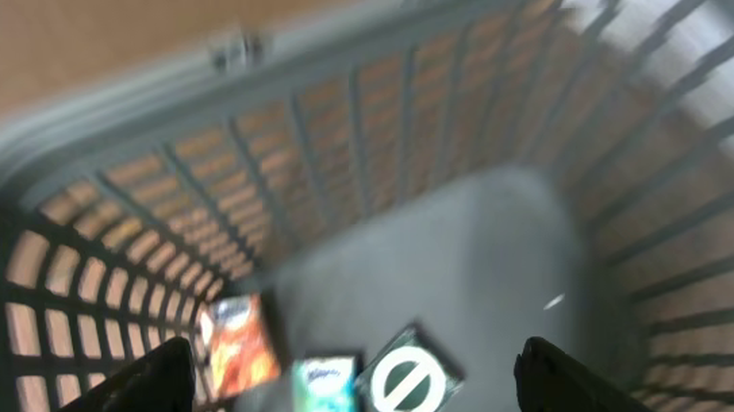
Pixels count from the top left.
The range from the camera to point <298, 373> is 363 mm.
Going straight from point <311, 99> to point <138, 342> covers 200 mm.
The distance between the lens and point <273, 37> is 211 mm.
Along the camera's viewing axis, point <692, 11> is 249 mm out.
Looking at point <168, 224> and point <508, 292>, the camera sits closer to point <168, 224>.
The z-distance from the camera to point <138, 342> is 288 mm.
